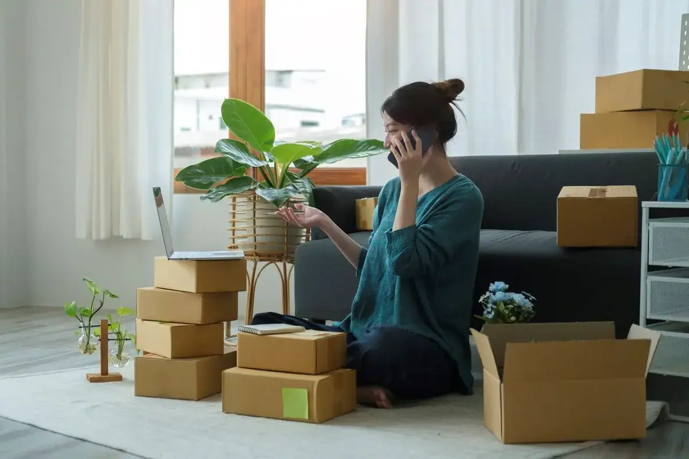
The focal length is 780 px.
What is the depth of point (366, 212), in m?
2.842
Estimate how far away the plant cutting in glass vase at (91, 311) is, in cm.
242.0
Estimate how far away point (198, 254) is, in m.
2.152
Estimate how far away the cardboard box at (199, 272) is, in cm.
214.3
